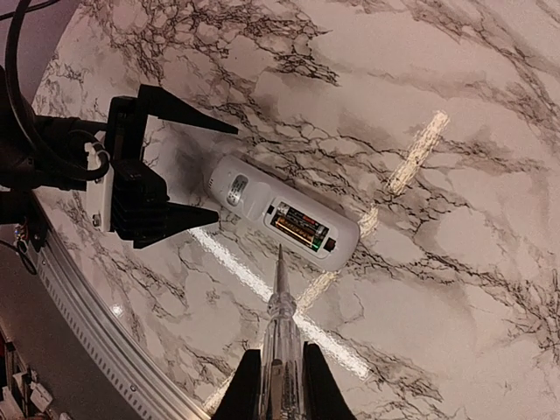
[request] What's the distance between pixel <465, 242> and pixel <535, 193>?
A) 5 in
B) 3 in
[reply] B
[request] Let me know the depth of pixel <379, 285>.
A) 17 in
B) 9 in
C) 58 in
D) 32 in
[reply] B
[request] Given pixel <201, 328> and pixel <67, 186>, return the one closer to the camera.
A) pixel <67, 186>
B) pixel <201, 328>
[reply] A
